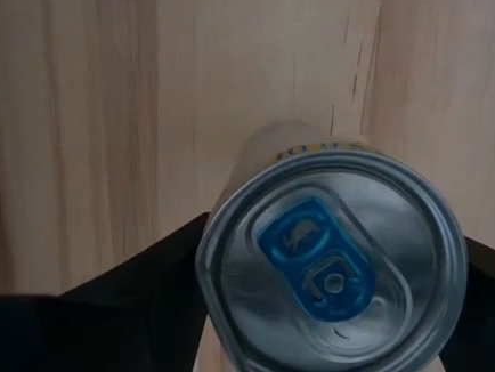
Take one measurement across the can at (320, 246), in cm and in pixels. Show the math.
Real span ≈ 5.5 cm
Endpoints: (200, 245), (464, 249)
Span in the image = √((464 - 200)² + (249 - 245)²) = 264 px
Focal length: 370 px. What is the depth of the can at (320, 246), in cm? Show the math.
Depth = focal length · real span / span in the image = 370 · 5.5 / 264 = 7.7 cm
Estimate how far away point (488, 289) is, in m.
0.071
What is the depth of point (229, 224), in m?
0.077
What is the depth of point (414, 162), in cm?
21.0
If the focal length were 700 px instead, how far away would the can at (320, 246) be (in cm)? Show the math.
Depth = focal length · real span / span in the image = 700 · 5.5 / 264 = 14.6 cm
